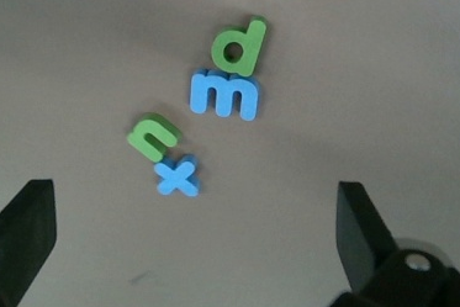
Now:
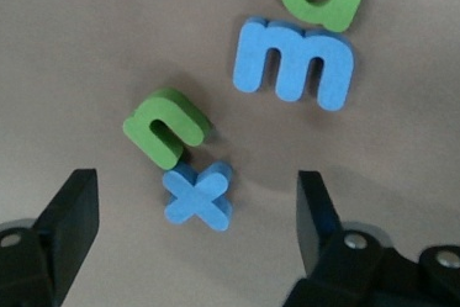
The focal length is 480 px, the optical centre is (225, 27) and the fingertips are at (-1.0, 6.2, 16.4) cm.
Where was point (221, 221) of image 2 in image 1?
[193, 190]
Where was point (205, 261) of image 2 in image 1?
[186, 217]
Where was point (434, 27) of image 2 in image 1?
[303, 70]
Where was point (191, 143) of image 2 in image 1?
[170, 145]
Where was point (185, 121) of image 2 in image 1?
[165, 132]
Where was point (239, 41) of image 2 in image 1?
[191, 84]
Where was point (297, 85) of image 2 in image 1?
[227, 107]
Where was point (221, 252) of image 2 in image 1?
[195, 209]
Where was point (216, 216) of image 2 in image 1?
[189, 188]
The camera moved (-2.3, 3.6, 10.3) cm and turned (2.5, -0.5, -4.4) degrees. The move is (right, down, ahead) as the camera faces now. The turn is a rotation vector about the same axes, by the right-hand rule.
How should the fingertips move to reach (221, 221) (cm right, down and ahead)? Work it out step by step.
Same point in image 1: (193, 190)
Lens distortion: small
Without the rotation = (193, 190) rotated by (-2.5, 0.5, 4.4) degrees = (183, 211)
Shift in x = 183 - 221 = -38 px
Pixels from centre = 183 - 225 = -42 px
Depth = (focal length * move right - pixels from centre * move ahead) / shift = (480 * (-2.3) - (-42) * 10.3) / (-38) = (-1104 - (-432.6)) / (-38) = -671.4 / (-38) = 17.7 cm
Right of the camera = (x - centre x) * depth / focal length = (221 - 225) * 17.7 / 480 = -0.1 cm
Down from the camera = (y - centre y) * depth / focal length = (221 - 27) * 17.7 / 480 = 7.2 cm
Offset = (right, down, depth) - fingertips = (-0.1, 7.2, 17.7) - (-1.0, 6.2, 16.4) = (0.9, 1.0, 1.3) cm
Between the fingers? maybe
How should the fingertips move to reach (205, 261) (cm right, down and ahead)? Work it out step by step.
Same point in image 1: (186, 217)
Lens distortion: small
Without the rotation = (186, 217) rotated by (-2.5, 0.5, 4.4) degrees = (174, 238)
Shift in x = 174 - 205 = -31 px
Pixels from centre = 174 - 225 = -51 px
Depth = (focal length * move right - pixels from centre * move ahead) / shift = (480 * (-2.3) - (-51) * 10.3) / (-31) = (-1104 - (-525.3)) / (-31) = -578.7 / (-31) = 18.7 cm
Right of the camera = (x - centre x) * depth / focal length = (205 - 225) * 18.7 / 480 = -0.8 cm
Down from the camera = (y - centre y) * depth / focal length = (261 - 27) * 18.7 / 480 = 9.1 cm
Offset = (right, down, depth) - fingertips = (-0.8, 9.1, 18.7) - (-1.0, 6.2, 16.4) = (0.2, 2.9, 2.3) cm
Between the fingers? no
